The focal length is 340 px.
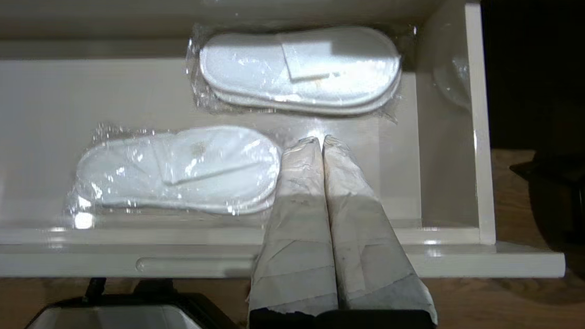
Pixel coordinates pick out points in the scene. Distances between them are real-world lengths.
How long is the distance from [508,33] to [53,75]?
107.1cm

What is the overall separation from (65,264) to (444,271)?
0.293 metres

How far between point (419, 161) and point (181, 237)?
13.23 inches

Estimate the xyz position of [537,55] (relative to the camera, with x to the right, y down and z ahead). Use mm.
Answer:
(672, -299, 915)

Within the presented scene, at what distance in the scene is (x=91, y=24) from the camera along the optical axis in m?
0.468

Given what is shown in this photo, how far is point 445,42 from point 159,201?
0.410 meters

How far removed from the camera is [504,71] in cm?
91.0

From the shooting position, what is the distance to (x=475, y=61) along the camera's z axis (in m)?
0.334

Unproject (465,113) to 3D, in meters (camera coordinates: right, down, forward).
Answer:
(0.179, -0.052, 0.346)

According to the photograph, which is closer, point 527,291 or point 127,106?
point 127,106

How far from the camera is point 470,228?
324mm

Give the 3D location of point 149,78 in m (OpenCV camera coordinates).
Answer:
(-0.214, -0.129, 0.501)

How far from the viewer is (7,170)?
1.589 feet

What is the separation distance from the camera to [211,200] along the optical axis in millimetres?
443

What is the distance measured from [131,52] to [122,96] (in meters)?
0.069

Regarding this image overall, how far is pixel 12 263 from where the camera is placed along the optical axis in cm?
25.9

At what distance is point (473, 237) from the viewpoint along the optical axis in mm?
318

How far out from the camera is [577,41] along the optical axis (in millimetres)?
920

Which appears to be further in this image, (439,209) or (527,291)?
(527,291)

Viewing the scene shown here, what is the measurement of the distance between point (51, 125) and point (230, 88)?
0.905 ft
